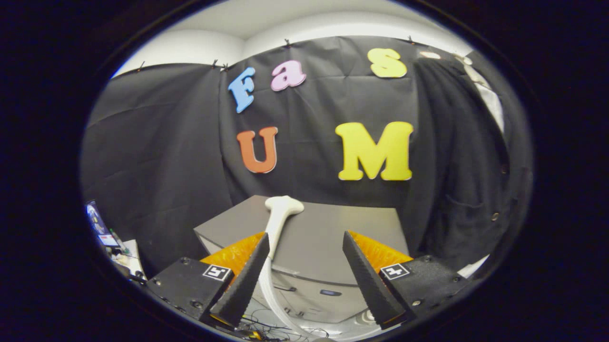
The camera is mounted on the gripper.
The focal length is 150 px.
| grey box position in the image | [333, 232] |
| the spot at [400, 186] camera depth | 656 millimetres |
| the spot at [376, 213] z-depth | 402 millimetres |
